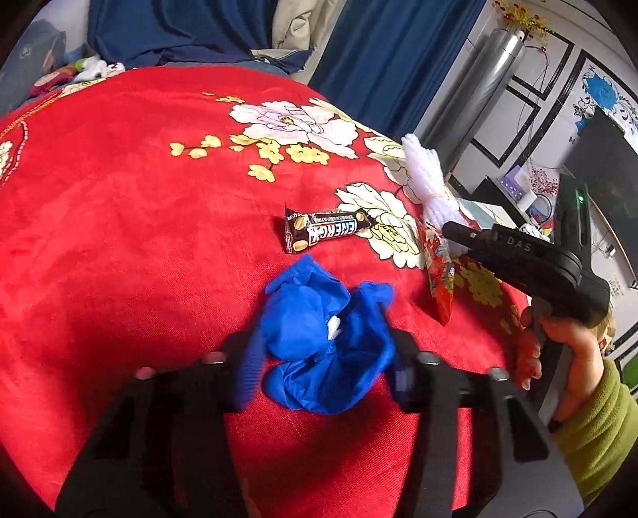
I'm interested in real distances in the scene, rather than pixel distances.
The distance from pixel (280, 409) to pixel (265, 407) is 6 millimeters.
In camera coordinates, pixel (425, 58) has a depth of 1400 millimeters.
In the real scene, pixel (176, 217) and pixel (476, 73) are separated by 2529 millimeters, point to point.
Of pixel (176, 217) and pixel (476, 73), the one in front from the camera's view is pixel (176, 217).
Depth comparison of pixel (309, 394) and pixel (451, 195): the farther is pixel (451, 195).
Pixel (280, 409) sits 85 millimeters from the camera.
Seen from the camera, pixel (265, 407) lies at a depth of 84 millimeters.
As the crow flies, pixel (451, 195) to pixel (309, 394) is 326 millimeters.
